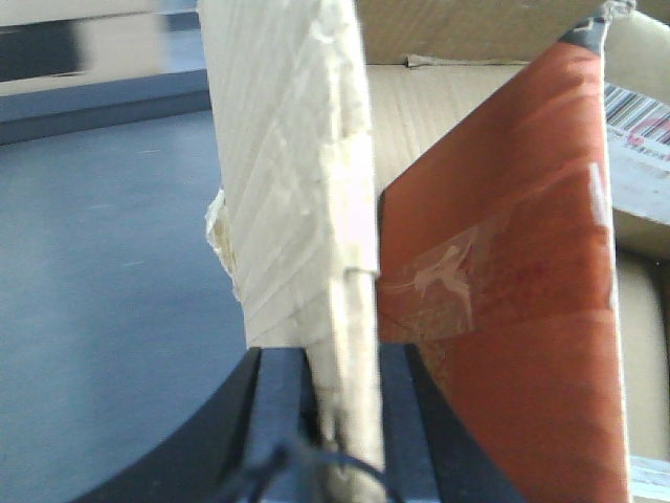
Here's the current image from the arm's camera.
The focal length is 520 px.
Question: Who's farther from the camera here, pixel [381, 311] or pixel [438, 127]?
Answer: Pixel [438, 127]

Question: I'd like the distance from the camera to pixel [276, 439]. Round it.
Answer: 8 cm

Question: Estimate depth: pixel [481, 188]. Round it.
Answer: 18 cm

Question: I want to know how far pixel [406, 349] is from the camera. Round it.
Answer: 10 cm

Question: How much distance separates the camera from pixel [634, 100]? Round it.
Answer: 20 cm

